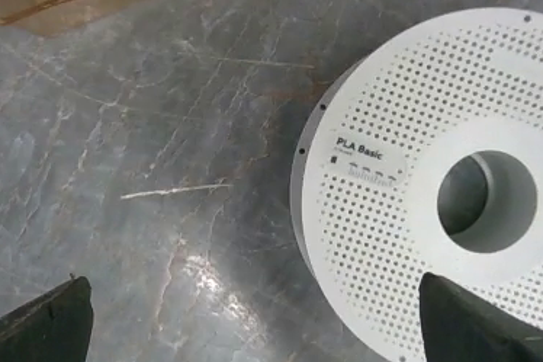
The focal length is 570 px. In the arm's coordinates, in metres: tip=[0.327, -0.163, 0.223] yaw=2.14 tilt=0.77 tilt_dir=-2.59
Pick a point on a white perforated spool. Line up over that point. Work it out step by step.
White perforated spool: at (482, 83)
Where the gripper would land: (251, 214)
Error right in the image: about 0.120 m
Error up in the image: about 0.073 m
Image right, in the arm's axes = (cos(yaw), sin(yaw)) = (cos(2.14), sin(2.14)) = (-0.539, 0.842)
Image up, in the arm's axes = (-sin(yaw), cos(yaw)) = (-0.842, -0.539)
Move = error right * image right + error up * image up = 0.120 * (-0.539, 0.842) + 0.073 * (-0.842, -0.539) = (-0.126, 0.062) m
New position = tip + move = (0.327, -0.163) + (-0.126, 0.062) = (0.201, -0.101) m
Length of the move = sqrt((-0.126)^2 + 0.062^2) = 0.140 m
Lined up to begin with (within 0.02 m)? 0.140 >= 0.02, so no
